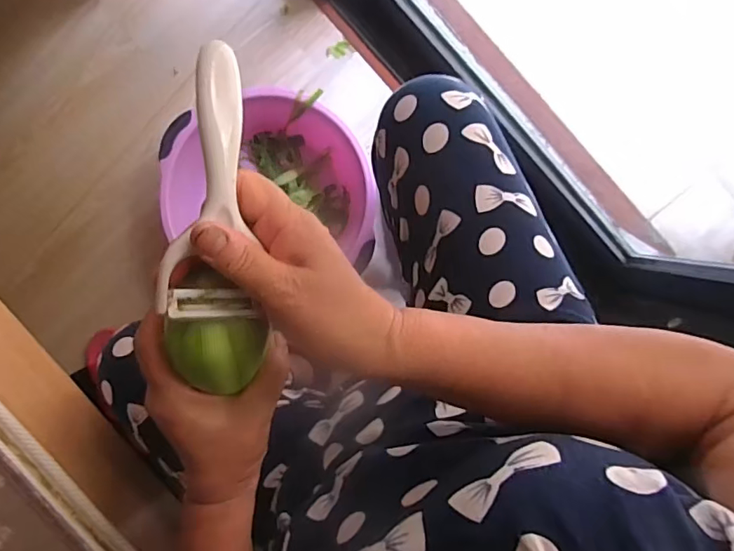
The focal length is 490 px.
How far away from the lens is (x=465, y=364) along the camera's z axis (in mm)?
271

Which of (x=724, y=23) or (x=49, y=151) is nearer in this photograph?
(x=49, y=151)

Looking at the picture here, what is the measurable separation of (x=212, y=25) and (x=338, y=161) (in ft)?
1.107

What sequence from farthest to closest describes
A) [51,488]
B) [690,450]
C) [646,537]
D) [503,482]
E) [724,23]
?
[724,23]
[51,488]
[690,450]
[503,482]
[646,537]

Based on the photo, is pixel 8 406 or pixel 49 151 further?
pixel 49 151

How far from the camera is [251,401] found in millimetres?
316

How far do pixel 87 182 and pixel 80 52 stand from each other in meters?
0.232

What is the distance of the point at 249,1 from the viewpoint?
836 mm

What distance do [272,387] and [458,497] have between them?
0.447 ft

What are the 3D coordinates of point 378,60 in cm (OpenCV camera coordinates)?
(1.6, -36.1, 84.0)

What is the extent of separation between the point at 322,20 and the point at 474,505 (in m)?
0.816

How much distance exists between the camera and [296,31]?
0.838m

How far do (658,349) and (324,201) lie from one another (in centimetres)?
62.3

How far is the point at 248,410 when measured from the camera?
31.6cm

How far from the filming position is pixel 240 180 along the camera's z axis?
0.829 feet

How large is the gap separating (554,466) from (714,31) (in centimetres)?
133.8

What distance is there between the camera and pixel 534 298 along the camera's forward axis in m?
0.453

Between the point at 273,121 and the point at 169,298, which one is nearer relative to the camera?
the point at 169,298

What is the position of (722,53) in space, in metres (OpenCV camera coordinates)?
(0.769, -0.488, 1.204)

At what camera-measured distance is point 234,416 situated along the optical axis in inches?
12.25

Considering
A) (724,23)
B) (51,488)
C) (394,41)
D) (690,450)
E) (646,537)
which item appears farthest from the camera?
(724,23)

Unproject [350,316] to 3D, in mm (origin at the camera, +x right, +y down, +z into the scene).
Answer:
(-10, 21, 255)

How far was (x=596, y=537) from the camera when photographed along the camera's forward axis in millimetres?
206
